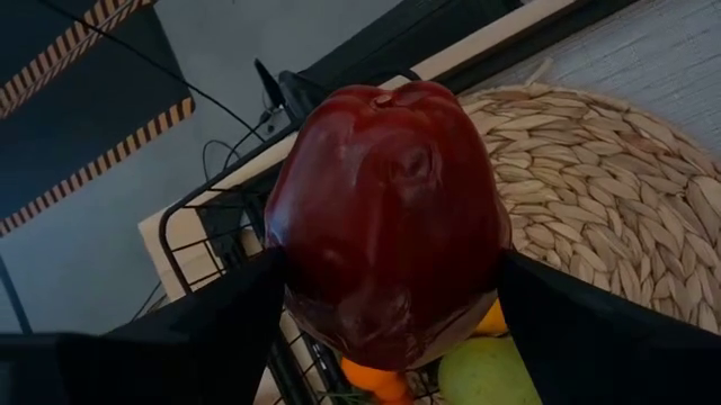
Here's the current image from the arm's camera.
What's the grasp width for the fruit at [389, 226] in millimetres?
roughly 60 millimeters
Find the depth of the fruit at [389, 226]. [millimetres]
Estimated at 88 millimeters.
